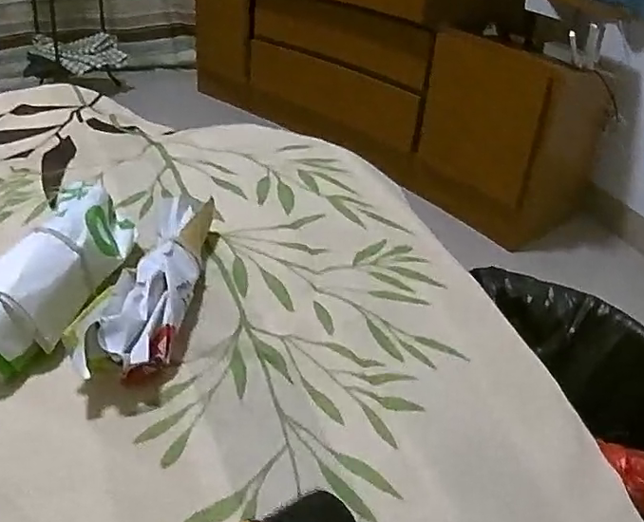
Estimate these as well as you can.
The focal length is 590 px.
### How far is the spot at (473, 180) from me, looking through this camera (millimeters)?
approx. 1490 mm

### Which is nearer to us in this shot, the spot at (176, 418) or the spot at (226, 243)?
the spot at (176, 418)

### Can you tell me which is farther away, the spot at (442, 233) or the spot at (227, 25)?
the spot at (227, 25)

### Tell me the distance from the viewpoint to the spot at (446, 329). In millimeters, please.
approx. 197 mm

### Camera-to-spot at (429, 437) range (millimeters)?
approx. 159 mm

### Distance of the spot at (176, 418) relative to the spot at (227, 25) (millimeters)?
approx. 1989 mm

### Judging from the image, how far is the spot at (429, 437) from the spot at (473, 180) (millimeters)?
approx. 1407 mm

